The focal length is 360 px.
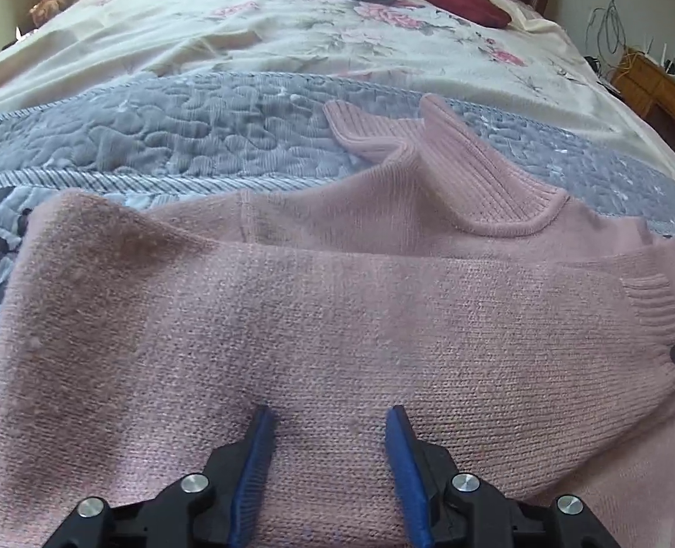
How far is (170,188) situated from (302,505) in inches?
7.36

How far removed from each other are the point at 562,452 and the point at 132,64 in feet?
1.579

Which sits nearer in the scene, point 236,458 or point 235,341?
point 236,458

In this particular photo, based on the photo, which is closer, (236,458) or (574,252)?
(236,458)

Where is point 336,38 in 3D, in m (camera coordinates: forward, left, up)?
(0.441, -0.001, 0.344)

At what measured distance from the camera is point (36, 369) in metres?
0.081

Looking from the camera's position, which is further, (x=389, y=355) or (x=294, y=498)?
(x=389, y=355)

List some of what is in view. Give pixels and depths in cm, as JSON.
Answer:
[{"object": "pink knitted turtleneck sweater", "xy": [328, 334], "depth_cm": 13.5}]

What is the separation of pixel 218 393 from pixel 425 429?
75 millimetres

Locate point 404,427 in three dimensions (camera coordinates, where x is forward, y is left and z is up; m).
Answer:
(0.101, -0.021, -0.046)

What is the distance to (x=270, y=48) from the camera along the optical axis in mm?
380

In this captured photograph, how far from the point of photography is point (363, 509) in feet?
0.304

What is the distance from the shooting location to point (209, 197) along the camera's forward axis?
7.27 inches

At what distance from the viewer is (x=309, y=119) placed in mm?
272

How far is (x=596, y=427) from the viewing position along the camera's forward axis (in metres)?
0.130

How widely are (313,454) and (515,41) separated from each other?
1008mm

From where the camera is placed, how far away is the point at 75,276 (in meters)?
0.103

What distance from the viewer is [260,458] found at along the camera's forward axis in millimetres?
88
